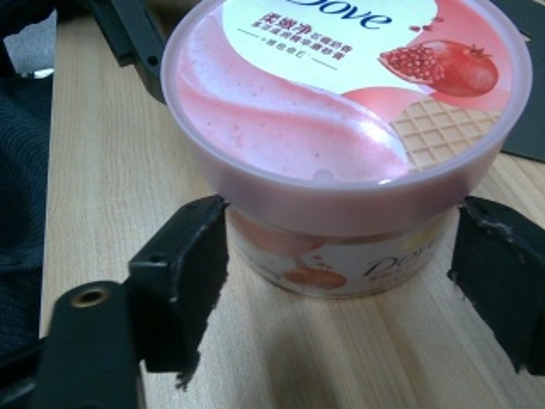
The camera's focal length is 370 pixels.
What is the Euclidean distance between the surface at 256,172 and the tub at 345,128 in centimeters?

2.3 centimetres

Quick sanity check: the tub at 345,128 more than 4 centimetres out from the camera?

yes

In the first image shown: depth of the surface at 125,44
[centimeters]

13.2 centimetres

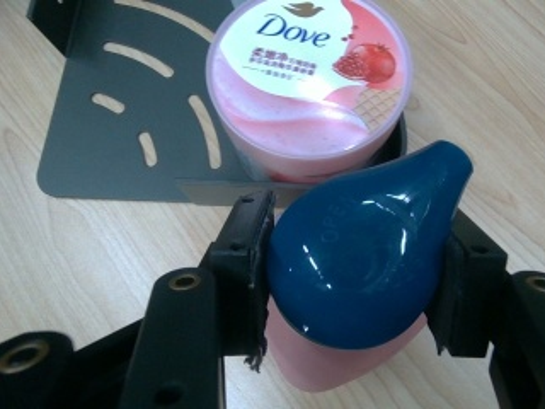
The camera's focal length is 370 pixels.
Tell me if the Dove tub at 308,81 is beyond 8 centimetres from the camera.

yes

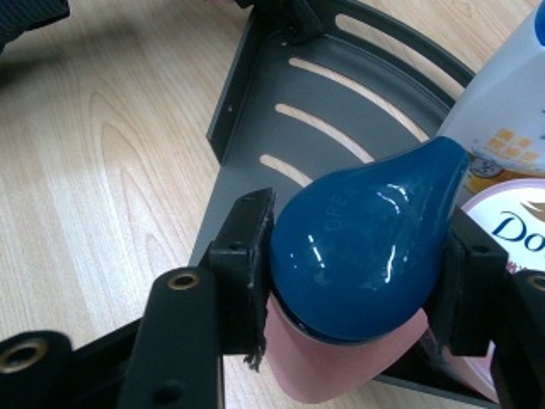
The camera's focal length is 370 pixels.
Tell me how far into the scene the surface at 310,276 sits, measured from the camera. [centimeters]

8.0 centimetres

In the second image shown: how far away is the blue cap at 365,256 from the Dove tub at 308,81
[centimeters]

11.2 centimetres

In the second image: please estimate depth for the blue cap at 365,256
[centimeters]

8.0 centimetres

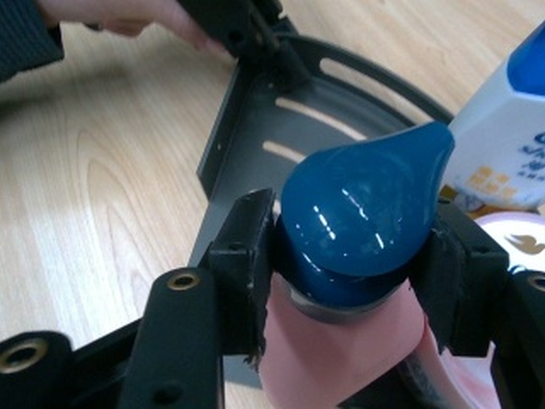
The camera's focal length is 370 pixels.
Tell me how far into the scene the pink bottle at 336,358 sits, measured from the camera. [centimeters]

11.4 centimetres

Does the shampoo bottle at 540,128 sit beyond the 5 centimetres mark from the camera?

yes

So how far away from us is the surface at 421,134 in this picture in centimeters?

9.0 centimetres

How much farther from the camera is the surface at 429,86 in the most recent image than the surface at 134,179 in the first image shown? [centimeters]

11.5 centimetres

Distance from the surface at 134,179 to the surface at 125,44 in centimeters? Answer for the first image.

6.1 centimetres

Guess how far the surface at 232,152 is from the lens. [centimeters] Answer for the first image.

8.2 centimetres

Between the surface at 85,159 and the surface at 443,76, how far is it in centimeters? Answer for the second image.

24.4 centimetres

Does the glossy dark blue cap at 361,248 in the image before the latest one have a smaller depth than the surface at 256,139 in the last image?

yes

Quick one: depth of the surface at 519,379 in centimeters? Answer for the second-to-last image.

6.2 centimetres

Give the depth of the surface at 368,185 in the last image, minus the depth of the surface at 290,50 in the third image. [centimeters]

-19.1 centimetres

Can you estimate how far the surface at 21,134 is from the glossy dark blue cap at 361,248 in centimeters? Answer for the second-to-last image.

27.1 centimetres

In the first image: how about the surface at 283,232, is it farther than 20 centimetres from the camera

no

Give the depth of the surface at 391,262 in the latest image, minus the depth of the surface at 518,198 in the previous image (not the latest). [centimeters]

-7.1 centimetres

